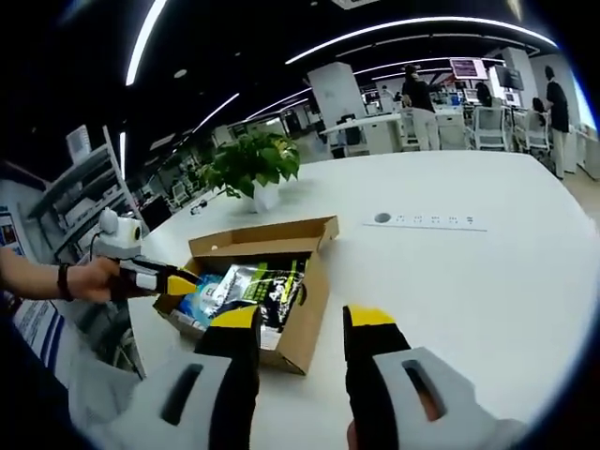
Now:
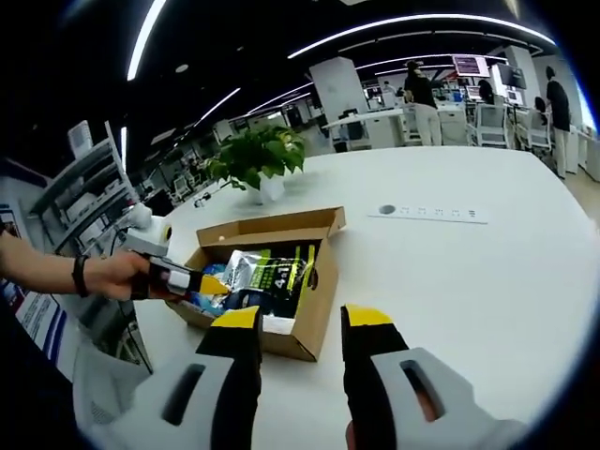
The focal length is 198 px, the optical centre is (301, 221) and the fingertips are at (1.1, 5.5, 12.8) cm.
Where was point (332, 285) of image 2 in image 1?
[322, 299]
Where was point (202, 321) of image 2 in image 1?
[194, 331]
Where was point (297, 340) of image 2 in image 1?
[283, 356]
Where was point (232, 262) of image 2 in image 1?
[229, 273]
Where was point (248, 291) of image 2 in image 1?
[242, 302]
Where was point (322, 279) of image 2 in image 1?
[311, 294]
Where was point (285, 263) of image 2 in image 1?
[281, 276]
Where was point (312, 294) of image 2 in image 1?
[300, 310]
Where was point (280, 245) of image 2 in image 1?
[271, 256]
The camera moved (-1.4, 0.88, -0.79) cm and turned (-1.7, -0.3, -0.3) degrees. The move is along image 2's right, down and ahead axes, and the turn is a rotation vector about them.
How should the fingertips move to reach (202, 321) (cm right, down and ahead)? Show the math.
Match in image 1: (194, 331)
Lens distortion: too large to triangulate
Estimated depth ≈ 27.5 cm
Right of the camera ≈ -16.7 cm
Down from the camera ≈ 16.9 cm
Offset = (right, down, depth) - fingertips = (-16.7, 16.9, 27.5) - (1.1, 5.5, 12.8) = (-17.8, 11.4, 14.7) cm
If I closed now, would that point be between the fingertips? no
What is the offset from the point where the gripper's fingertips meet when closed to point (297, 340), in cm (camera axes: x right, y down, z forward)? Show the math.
Match in image 1: (283, 356)
Lens distortion: too large to triangulate
Estimated depth ≈ 17.7 cm
Right of the camera ≈ -0.4 cm
Down from the camera ≈ 12.3 cm
Offset = (right, down, depth) - fingertips = (-0.4, 12.3, 17.7) - (1.1, 5.5, 12.8) = (-1.5, 6.8, 4.9) cm
If I closed now, would that point be between the fingertips? no
